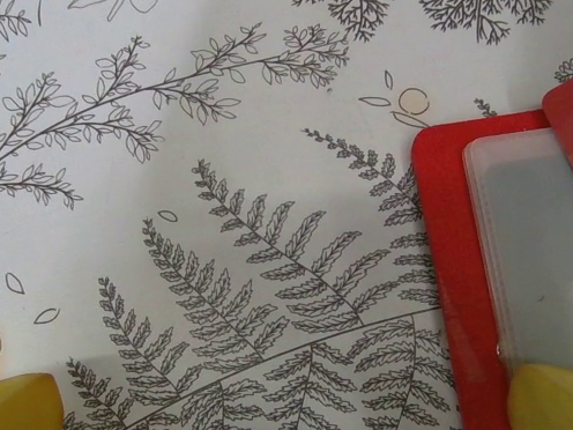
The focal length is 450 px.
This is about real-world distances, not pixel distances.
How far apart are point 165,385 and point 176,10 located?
0.10 m

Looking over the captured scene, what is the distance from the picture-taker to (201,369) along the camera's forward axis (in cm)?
10.5

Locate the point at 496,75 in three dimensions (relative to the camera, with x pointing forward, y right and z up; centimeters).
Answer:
(11.5, 5.3, 3.5)

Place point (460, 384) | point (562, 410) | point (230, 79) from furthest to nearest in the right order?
point (230, 79) → point (460, 384) → point (562, 410)

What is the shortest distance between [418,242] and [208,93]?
65mm

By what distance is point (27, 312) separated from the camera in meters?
0.11

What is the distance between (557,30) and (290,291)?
0.10m

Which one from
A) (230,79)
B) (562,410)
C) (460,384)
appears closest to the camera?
(562,410)

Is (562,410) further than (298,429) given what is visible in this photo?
No

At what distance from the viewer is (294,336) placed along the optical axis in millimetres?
105

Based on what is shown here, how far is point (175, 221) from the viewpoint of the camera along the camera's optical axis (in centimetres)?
11.2

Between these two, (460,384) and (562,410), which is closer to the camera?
(562,410)

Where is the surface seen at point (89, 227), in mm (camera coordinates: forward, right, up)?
(113, -50, -3)

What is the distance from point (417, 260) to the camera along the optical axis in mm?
107

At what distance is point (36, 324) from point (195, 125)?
0.06 meters

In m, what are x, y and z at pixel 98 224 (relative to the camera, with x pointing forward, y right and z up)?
(0.113, -0.048, -0.003)

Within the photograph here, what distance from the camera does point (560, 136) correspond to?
4.03 inches

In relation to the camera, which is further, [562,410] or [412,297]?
[412,297]

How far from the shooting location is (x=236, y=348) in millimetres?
106

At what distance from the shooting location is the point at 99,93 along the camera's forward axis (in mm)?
120

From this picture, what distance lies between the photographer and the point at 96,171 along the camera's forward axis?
11.6cm

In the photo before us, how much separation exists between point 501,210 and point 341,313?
4.3cm

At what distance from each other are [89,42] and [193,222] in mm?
59
